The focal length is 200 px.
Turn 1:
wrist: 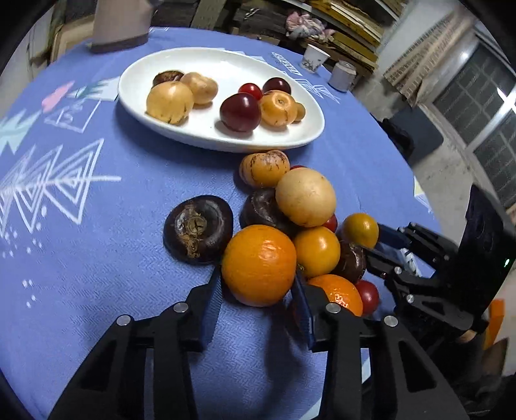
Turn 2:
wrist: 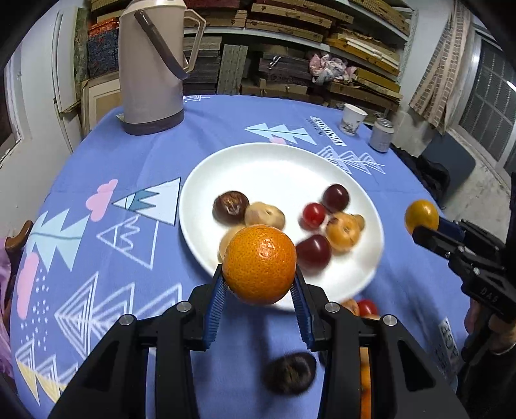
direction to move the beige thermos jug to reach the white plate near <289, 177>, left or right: right
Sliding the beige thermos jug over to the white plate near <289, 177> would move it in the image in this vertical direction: down.
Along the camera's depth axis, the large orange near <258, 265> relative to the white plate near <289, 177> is closer.
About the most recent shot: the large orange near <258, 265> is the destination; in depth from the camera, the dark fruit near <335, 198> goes closer
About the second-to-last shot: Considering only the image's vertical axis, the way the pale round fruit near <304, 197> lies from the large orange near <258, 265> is up.
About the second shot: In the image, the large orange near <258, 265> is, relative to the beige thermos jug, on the right.
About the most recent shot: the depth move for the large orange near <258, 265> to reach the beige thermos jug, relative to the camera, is farther
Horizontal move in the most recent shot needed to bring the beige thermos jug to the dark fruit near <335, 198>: right.
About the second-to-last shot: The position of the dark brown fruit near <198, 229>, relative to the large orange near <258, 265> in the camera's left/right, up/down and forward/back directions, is 3.6 centimetres to the left, 1.7 centimetres up and 1.9 centimetres forward.
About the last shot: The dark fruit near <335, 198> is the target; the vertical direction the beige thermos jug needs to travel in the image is down.
